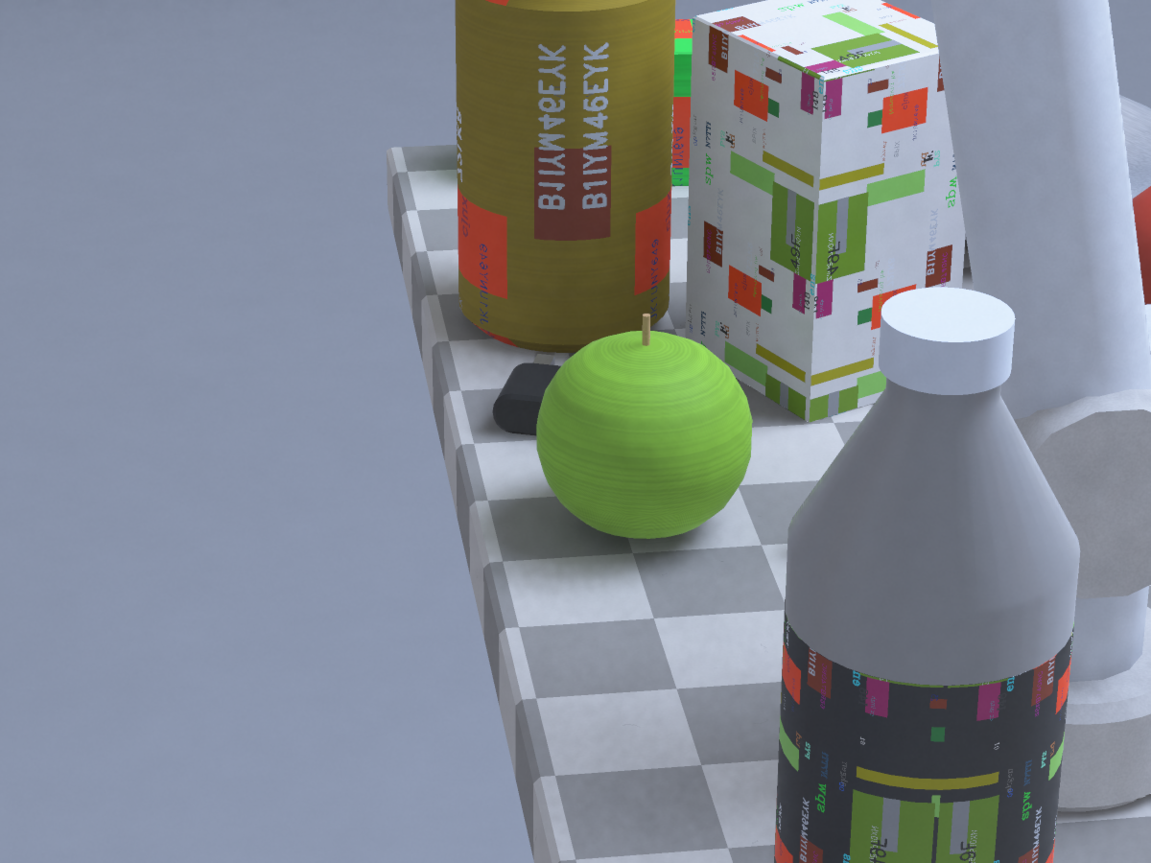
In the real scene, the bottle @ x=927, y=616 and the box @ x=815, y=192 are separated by 365 mm, point to point.
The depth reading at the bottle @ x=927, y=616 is 696 mm.
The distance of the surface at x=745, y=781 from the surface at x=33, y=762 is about 1385 mm.
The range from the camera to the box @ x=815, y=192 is 1040 mm.
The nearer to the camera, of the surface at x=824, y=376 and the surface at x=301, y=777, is the surface at x=824, y=376.
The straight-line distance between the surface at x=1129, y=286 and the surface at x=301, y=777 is 1428 mm.
